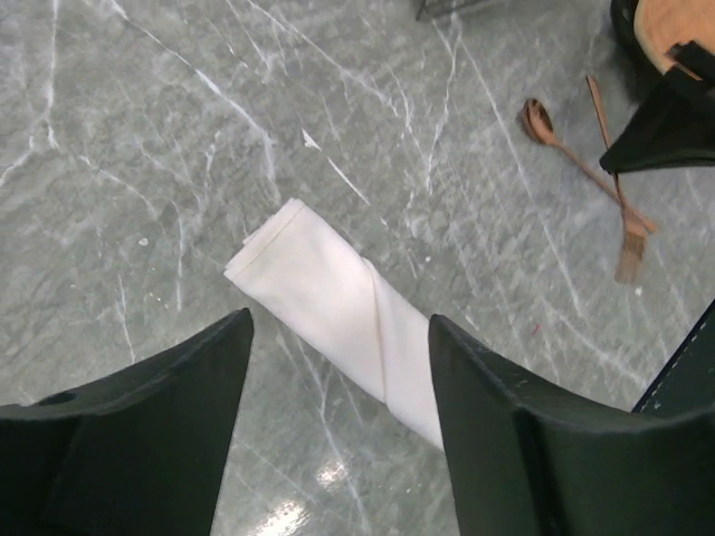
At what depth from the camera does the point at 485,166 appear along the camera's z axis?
460mm

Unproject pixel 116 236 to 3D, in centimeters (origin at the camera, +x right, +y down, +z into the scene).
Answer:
(-20.3, -2.9, 36.8)

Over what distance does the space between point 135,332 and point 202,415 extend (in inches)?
11.38

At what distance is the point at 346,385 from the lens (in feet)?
1.26

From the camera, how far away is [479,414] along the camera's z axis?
0.290ft

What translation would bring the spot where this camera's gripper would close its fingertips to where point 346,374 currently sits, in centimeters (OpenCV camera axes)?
(-0.2, 7.0, 22.2)

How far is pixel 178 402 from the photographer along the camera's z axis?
0.09 m

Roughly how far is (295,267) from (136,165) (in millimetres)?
168

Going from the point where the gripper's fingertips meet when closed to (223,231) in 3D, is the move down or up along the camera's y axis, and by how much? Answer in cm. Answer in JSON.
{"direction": "up", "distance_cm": 5.2}

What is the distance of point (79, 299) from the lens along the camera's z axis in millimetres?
352

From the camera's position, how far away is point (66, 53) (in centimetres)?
38.9

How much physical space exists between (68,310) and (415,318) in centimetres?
28.6

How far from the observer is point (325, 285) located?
378 mm

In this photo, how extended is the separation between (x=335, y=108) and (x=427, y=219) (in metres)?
0.14

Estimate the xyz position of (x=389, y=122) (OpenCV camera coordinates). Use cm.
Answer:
(3.4, -15.2, 44.6)

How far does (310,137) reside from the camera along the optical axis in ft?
1.39

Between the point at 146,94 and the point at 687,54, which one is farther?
the point at 146,94

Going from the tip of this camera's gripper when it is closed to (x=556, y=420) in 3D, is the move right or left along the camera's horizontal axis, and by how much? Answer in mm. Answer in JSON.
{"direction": "right", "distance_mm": 35}

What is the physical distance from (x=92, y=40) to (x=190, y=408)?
0.44 metres

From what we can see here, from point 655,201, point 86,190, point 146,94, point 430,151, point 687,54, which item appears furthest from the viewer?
point 655,201

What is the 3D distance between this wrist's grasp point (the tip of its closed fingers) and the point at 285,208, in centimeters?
24.1

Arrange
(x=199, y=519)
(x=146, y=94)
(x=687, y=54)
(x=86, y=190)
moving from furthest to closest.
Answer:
(x=146, y=94) > (x=86, y=190) > (x=687, y=54) > (x=199, y=519)

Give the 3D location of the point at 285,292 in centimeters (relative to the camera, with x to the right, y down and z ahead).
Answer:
(-5.9, 1.8, 36.6)

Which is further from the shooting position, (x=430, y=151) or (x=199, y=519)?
(x=430, y=151)

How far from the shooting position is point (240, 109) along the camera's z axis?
414 mm

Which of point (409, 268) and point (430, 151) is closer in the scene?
point (409, 268)

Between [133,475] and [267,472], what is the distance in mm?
314
